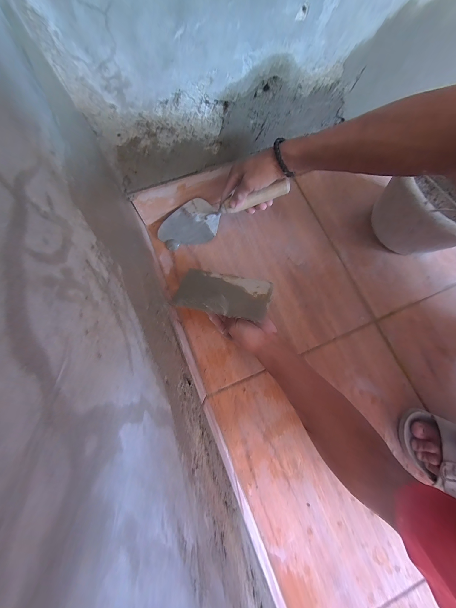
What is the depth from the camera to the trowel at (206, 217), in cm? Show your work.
Opposite edges: (169, 249), (285, 178)
Physical span parallel to the image plane ≈ 27.8 cm
Span in pixels = √((285 - 169)² + (249 - 178)²) = 136 px
Focal length ≈ 230 px
Depth = focal length · physical span / span in pixels = 230 · 27.8 / 136 = 47.0 cm
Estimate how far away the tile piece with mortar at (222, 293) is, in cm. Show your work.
Opposite edges: (179, 284), (269, 304)
Physical span parallel to the image plane ≈ 15.9 cm
Span in pixels = √((269 - 179)² + (304 - 284)²) = 92 px
Depth = focal length · physical span / span in pixels = 230 · 15.9 / 92 = 39.8 cm
